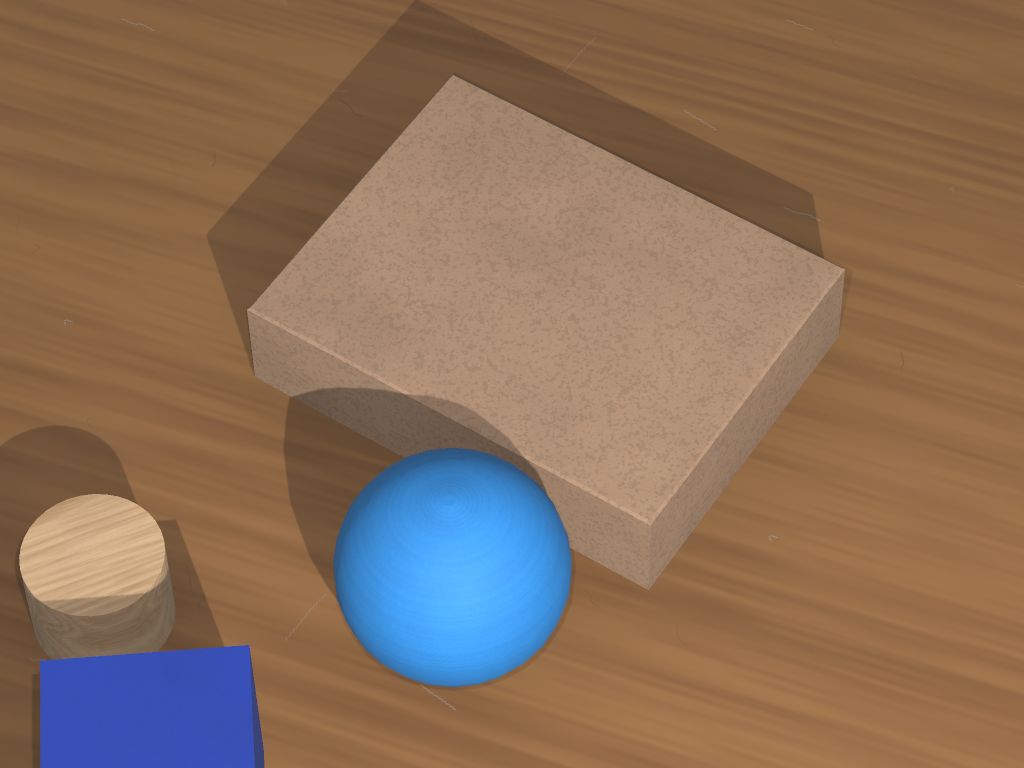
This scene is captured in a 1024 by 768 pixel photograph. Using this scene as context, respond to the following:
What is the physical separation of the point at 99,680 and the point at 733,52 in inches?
12.91

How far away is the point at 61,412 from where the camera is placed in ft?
3.571

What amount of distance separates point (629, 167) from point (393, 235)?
0.075 meters

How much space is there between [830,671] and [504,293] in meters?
0.147

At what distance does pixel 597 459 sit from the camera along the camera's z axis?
1033 mm

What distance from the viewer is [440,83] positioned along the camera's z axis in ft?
3.812

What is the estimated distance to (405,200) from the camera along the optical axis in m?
1.089

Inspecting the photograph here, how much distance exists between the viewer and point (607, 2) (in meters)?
1.181

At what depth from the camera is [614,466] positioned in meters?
1.031

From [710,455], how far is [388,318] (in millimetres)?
104

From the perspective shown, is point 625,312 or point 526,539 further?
point 625,312

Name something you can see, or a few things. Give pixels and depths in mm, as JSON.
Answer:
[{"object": "box", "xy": [549, 322], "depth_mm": 1061}, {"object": "ball", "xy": [452, 567], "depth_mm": 981}]

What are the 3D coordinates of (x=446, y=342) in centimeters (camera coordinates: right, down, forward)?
(-1.9, -1.2, 105.8)

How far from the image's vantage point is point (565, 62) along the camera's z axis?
116.6cm

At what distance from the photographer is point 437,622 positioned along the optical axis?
3.229 feet

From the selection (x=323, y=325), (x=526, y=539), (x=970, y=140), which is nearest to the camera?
(x=526, y=539)

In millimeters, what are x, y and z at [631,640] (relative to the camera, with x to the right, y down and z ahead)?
(34, 74, 1039)

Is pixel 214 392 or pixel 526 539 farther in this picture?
pixel 214 392
